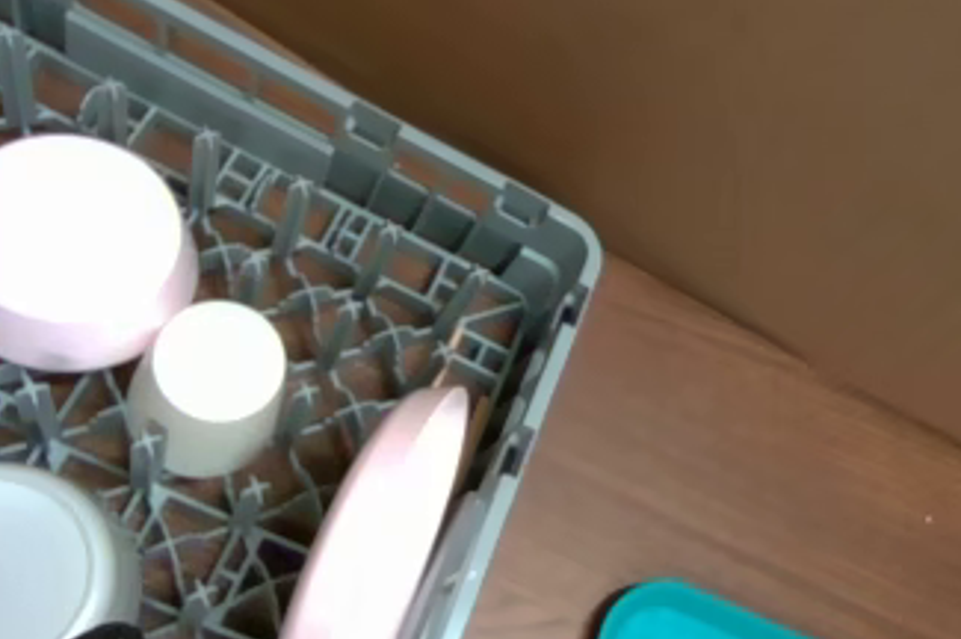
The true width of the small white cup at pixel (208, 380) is 7 centimeters.
